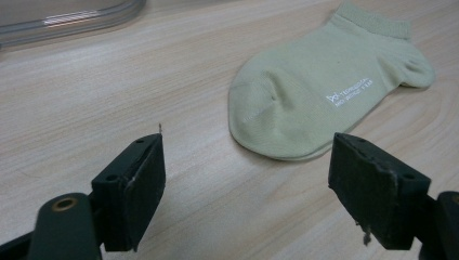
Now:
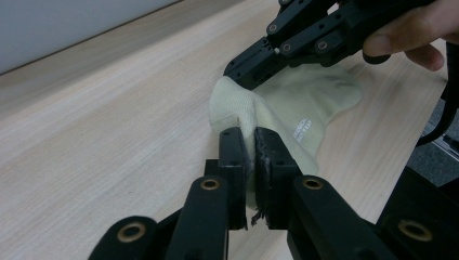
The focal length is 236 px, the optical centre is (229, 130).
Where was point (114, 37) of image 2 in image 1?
out of view
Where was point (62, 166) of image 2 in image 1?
[231, 45]
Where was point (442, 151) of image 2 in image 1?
out of view
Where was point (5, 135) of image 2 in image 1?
[191, 18]
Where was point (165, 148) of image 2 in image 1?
[308, 54]
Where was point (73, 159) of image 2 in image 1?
[238, 43]
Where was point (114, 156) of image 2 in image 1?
[269, 49]
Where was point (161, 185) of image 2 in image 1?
[307, 77]
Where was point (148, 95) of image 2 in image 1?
[292, 18]
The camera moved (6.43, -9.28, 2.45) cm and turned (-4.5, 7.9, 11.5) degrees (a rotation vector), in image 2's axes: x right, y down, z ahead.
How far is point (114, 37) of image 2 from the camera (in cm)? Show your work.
Match in image 1: out of view, so can't triangulate
Estimated depth ≈ 19.1 cm
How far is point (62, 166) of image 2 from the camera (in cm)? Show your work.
Match in image 1: (231, 45)
Lens distortion: small
Without the rotation = (231, 45) rotated by (4.5, -7.9, -11.5) degrees = (178, 27)
Shift in y = 27 − 166 = -139 px
Pixels from centre = 27 − 130 = -103 px
Depth = (focal length × move down − pixels from centre × move ahead) / shift = (236 × (-9.28) − (-103) × 2.45) / (-139) = (-2190.08 − (-252.35)) / (-139) = -1937.73 / (-139) = 13.9 cm
